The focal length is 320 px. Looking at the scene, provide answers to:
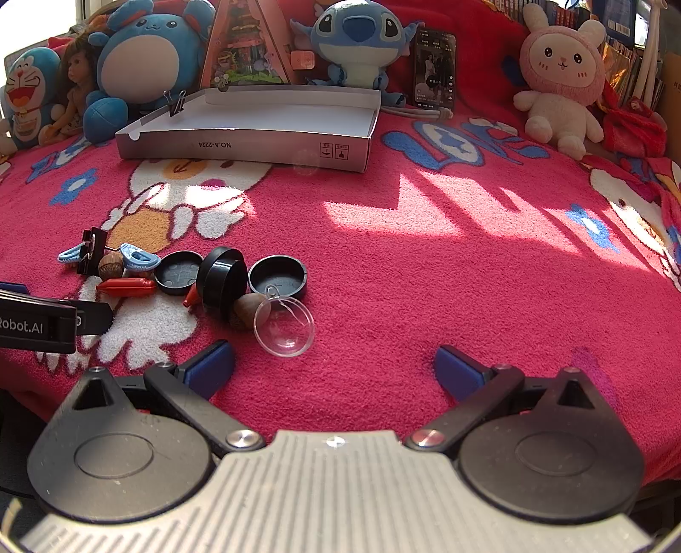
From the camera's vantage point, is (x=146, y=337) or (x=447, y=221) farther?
(x=447, y=221)

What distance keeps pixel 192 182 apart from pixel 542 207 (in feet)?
1.108

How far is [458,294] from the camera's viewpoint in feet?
0.598

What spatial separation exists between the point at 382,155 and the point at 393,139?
0.051 meters

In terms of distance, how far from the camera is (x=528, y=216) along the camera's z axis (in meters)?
0.249

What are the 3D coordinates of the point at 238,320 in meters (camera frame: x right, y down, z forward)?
(-0.050, 0.025, 0.153)

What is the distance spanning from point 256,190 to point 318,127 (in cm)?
16.1

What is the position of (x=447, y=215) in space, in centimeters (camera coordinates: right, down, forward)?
(8.9, -4.5, 24.1)

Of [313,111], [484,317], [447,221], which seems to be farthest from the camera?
[313,111]

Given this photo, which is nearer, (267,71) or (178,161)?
(178,161)

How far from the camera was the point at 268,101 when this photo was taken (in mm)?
442

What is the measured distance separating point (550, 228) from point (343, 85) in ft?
1.198

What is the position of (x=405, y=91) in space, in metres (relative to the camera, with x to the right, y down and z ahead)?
(0.121, -0.318, 0.487)

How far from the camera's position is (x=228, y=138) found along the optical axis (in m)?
0.273

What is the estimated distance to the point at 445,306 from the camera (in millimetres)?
176

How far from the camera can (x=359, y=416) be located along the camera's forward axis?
12.9 centimetres

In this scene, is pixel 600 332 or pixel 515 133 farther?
pixel 515 133

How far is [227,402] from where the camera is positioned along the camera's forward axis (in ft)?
0.425

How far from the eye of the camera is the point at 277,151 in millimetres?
281

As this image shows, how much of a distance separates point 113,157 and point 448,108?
0.522 meters

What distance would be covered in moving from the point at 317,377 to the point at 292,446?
0.087 metres

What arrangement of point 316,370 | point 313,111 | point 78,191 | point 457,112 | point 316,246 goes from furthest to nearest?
point 457,112, point 313,111, point 78,191, point 316,246, point 316,370

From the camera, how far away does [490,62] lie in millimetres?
443
